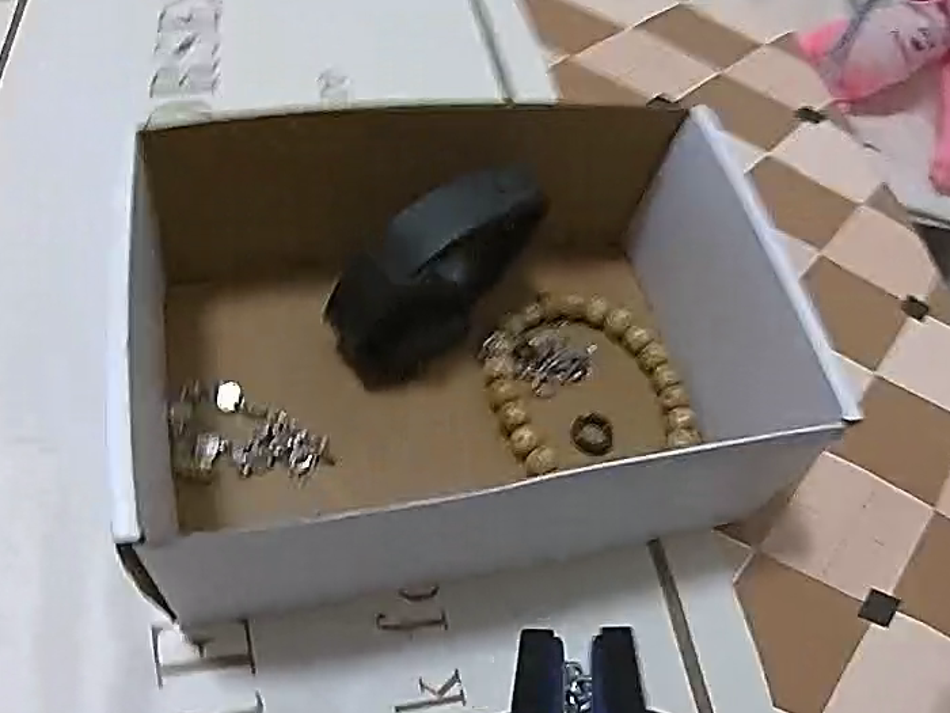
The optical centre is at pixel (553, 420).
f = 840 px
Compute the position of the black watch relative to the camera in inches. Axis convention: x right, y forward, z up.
[-1.4, 9.1, 1.8]
